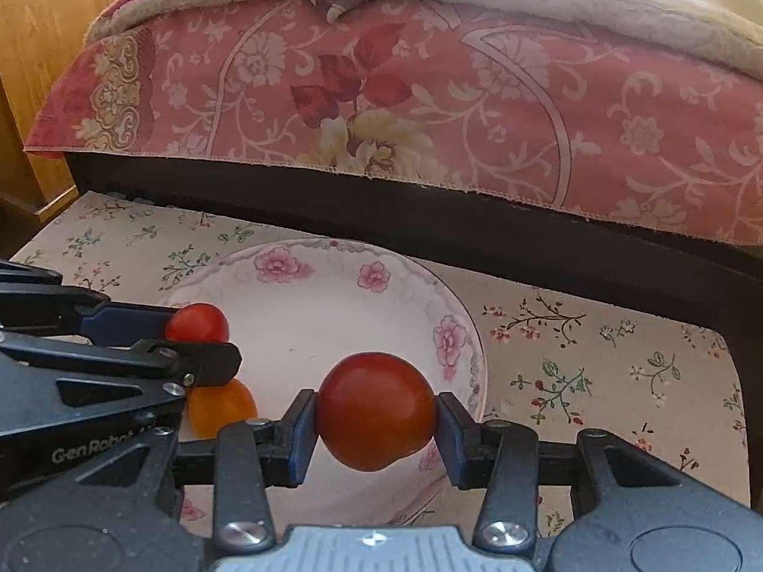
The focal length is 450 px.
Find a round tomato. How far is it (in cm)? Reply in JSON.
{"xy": [374, 401], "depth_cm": 12.5}
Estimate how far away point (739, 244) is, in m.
0.197
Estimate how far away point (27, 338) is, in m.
0.098
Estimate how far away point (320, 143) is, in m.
0.274
